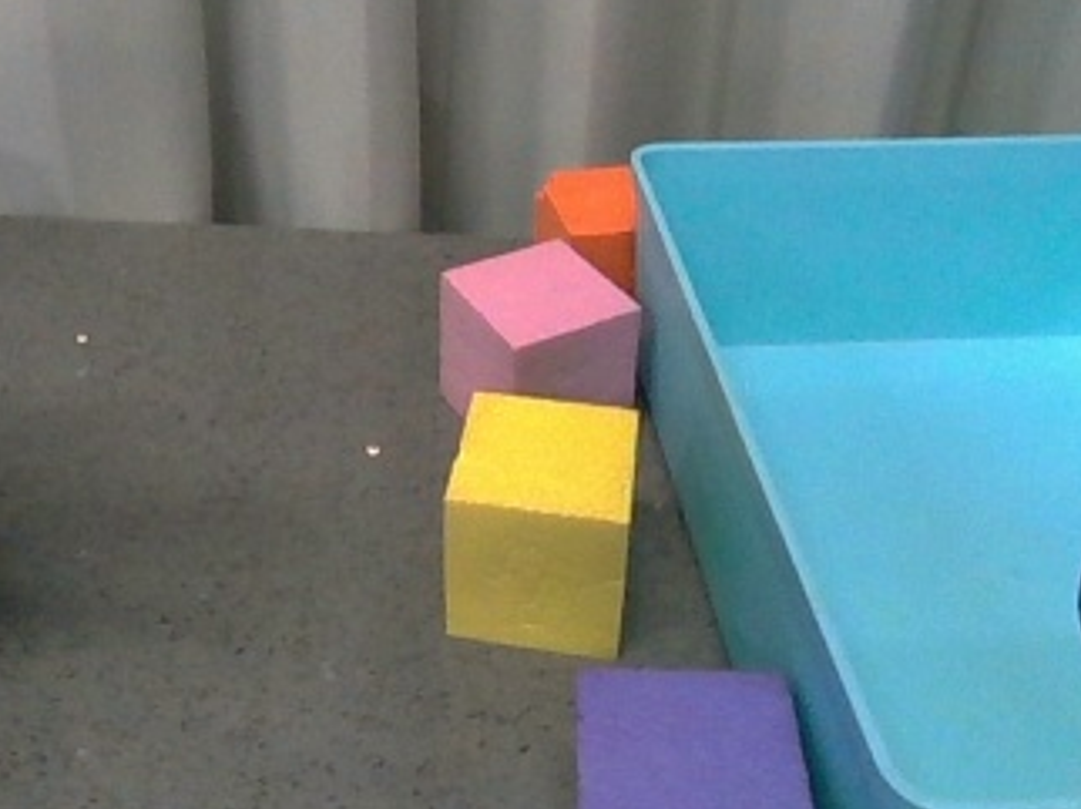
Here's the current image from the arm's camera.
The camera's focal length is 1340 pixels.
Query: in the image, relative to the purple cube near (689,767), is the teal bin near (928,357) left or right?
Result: right
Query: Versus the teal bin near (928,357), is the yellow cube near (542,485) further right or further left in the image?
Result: left
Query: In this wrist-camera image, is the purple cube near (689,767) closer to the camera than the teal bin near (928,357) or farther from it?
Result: closer
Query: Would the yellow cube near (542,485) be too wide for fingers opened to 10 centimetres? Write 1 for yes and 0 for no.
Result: 0
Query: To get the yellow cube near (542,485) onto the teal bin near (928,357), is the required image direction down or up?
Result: up
